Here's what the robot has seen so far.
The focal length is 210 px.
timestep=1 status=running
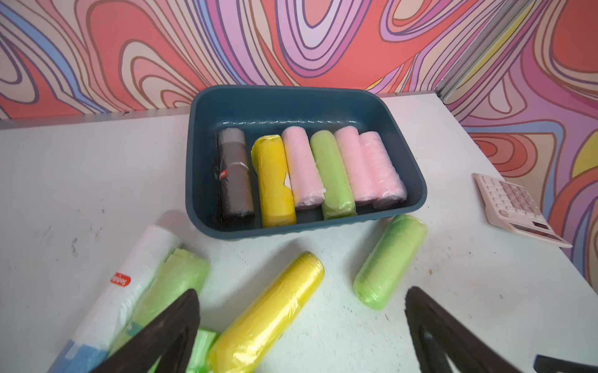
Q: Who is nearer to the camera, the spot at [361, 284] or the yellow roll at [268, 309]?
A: Closer: the yellow roll at [268, 309]
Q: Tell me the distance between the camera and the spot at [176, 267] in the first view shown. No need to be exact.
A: It's about 23 cm away.
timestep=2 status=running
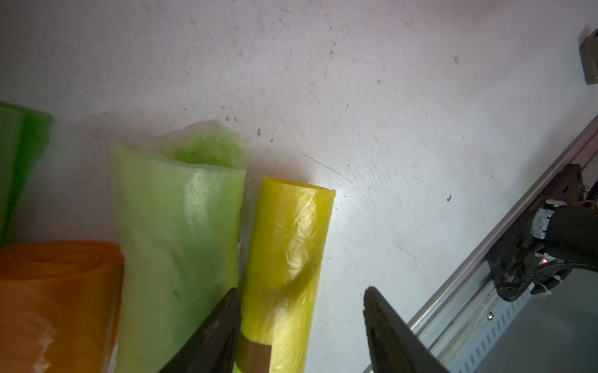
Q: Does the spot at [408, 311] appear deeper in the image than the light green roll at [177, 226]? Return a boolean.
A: True
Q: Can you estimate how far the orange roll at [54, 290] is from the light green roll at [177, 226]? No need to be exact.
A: About 5 cm, straight-line.
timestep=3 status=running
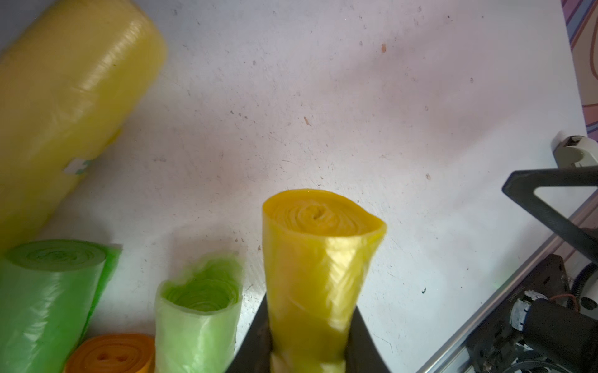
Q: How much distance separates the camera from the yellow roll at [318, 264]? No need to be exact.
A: Roughly 6 cm.
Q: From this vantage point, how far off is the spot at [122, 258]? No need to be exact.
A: That's 15 cm.
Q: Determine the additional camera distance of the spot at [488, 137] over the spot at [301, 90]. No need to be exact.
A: By about 8 cm.
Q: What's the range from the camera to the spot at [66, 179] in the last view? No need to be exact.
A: 11 cm or so.
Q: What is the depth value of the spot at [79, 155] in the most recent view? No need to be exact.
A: Approximately 11 cm.
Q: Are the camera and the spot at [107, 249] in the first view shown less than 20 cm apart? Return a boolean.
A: False
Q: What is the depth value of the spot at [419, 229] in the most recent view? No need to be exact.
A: Its depth is about 23 cm.
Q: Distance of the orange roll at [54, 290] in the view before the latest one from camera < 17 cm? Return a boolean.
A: True
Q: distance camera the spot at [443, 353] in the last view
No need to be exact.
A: The spot at [443, 353] in the last view sits about 25 cm away.
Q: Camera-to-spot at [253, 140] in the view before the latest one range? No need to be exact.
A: Its depth is about 13 cm.
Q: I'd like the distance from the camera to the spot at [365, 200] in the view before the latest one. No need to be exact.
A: Roughly 17 cm from the viewpoint.
